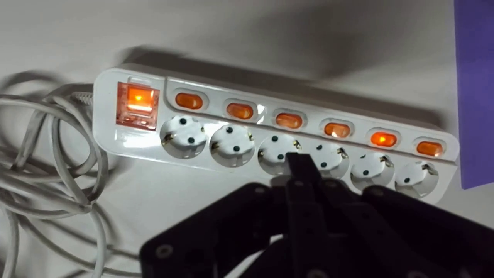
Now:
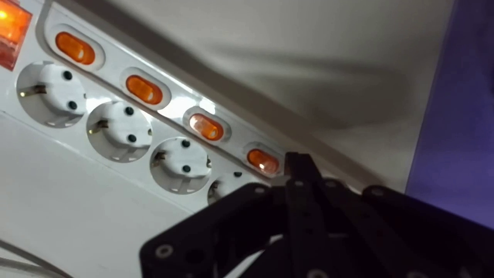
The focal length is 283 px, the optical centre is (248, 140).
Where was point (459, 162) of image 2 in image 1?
out of view
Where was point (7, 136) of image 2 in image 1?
[155, 183]
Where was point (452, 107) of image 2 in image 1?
[478, 57]
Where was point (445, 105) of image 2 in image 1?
[471, 58]
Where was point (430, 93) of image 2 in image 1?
[456, 53]
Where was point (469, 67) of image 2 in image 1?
[482, 23]
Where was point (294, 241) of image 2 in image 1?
on the gripper
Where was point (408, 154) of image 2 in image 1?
[452, 104]
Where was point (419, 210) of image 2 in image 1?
on the gripper
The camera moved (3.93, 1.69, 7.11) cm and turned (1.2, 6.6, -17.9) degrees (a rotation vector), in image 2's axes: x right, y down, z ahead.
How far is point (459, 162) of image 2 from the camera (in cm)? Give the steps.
Match in image 1: out of view, so can't triangulate
Estimated depth ≈ 22.2 cm
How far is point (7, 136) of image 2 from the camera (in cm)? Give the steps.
Match in image 1: (155, 183)
Lens distortion: small
With the camera's turn undone = (155, 183) rotated by (-1.2, -6.6, 17.9) degrees = (107, 154)
Parallax in x = 107 − 7 = 100 px
Pixels from centre = 107 − 248 = -141 px
Depth = (focal length × move right − pixels from centre × move ahead) ÷ parallax = (283 × 3.93 − (-141) × 7.11) ÷ 100 = (1112.19 − (-1002.51)) ÷ 100 = 2114.7 ÷ 100 = 21.1 cm
